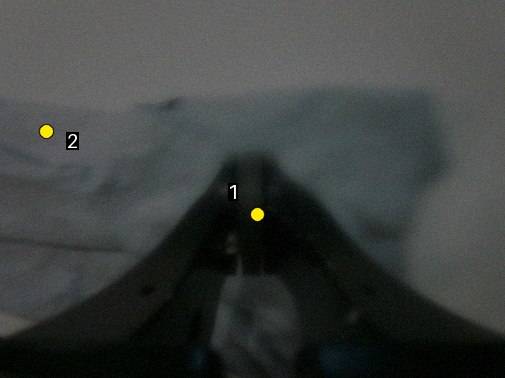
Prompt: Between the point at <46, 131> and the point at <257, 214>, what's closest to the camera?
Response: the point at <257, 214>

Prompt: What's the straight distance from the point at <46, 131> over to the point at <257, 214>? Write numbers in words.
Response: twenty-four centimetres

